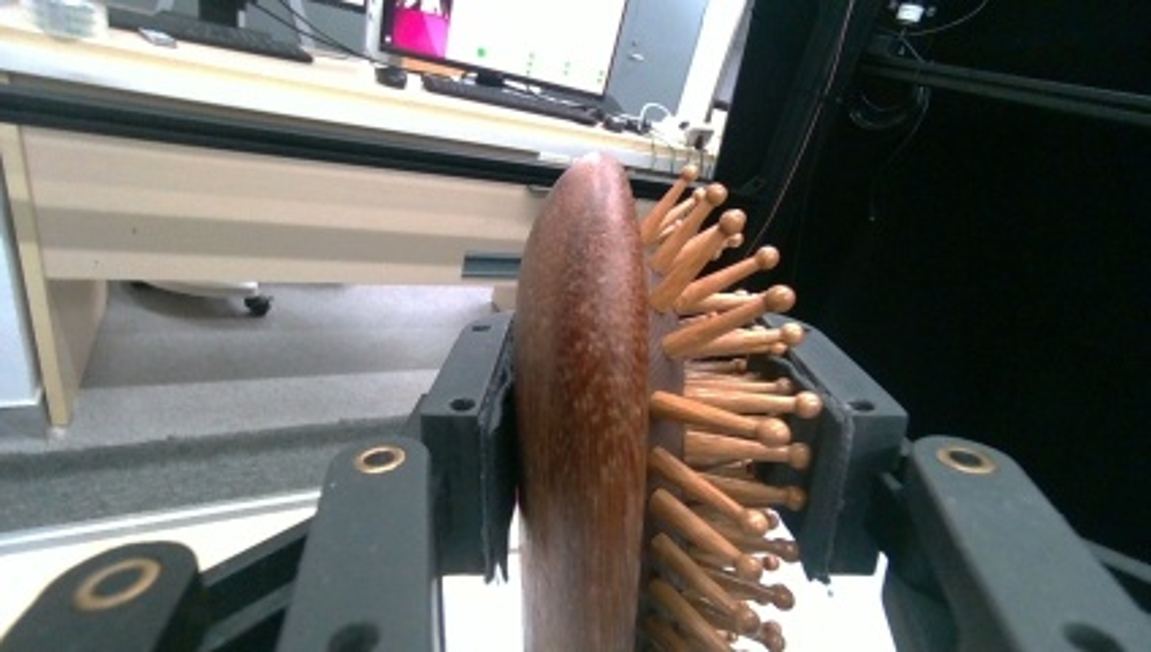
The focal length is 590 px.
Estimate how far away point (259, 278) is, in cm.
123.1
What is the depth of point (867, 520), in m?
0.082
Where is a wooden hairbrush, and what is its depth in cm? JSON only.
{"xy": [674, 555], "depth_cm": 8.7}
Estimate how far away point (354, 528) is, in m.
0.060
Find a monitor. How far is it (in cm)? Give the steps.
Pixel: (541, 44)
Edges: (367, 48), (614, 48)
Apparent size = 614 - 367 = 247 px
Actual size ≈ 64.4 cm
Depth = focal length * actual size / apparent size = 590 * 64.4 / 247 = 153.8 cm
